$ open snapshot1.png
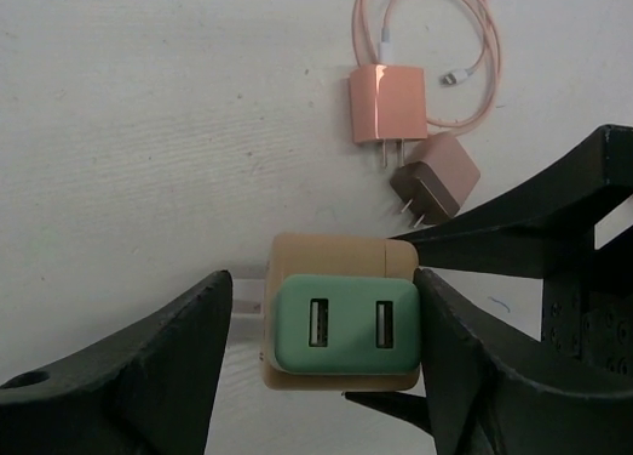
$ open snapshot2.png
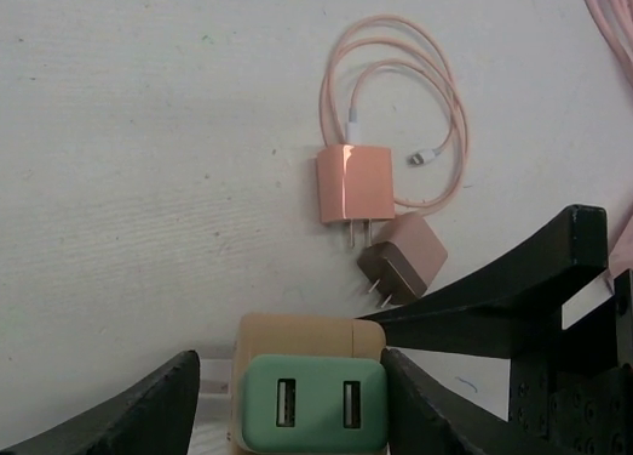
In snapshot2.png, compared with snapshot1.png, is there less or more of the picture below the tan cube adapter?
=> Less.
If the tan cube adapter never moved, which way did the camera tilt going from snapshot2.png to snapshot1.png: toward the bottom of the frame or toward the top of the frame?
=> Toward the bottom of the frame.
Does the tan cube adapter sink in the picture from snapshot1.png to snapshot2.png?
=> Yes.
